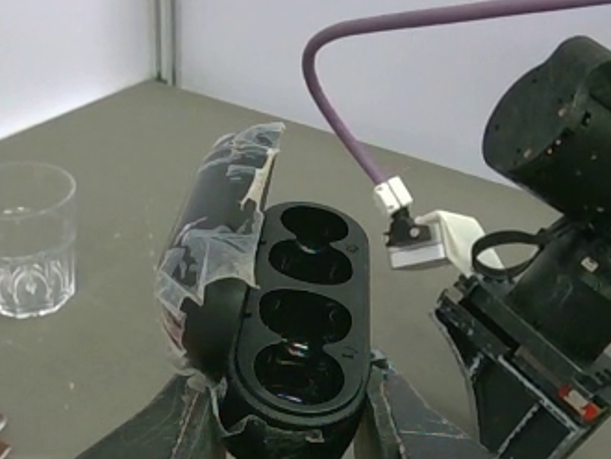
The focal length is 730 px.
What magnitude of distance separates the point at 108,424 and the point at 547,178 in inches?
11.54

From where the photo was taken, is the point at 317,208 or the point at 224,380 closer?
the point at 224,380

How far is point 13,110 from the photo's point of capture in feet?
2.64

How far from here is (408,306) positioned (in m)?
0.57

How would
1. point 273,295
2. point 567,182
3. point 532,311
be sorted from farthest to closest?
point 532,311, point 567,182, point 273,295

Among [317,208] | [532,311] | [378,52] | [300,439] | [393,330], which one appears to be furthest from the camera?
[378,52]

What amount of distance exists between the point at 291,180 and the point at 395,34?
220 millimetres

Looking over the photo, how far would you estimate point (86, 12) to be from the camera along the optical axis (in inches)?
33.85

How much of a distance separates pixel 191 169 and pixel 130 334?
269mm

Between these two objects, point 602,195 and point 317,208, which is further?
point 602,195

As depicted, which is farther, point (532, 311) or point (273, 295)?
point (532, 311)

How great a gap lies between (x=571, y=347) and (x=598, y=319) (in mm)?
20

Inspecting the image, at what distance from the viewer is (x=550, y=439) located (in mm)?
359

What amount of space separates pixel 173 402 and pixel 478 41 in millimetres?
735

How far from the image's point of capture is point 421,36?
2.657 feet

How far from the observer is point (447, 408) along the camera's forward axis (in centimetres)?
47.5

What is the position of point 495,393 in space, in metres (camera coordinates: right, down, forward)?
(0.100, 0.087, 0.380)

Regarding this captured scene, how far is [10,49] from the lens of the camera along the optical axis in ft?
2.56

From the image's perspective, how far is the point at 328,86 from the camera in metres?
0.89

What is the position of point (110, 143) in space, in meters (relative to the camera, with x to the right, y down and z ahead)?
(-0.211, -0.092, 0.783)

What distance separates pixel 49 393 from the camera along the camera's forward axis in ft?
1.50

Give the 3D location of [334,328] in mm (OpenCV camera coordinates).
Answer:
(5, 18, 132)

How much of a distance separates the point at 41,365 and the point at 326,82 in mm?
535
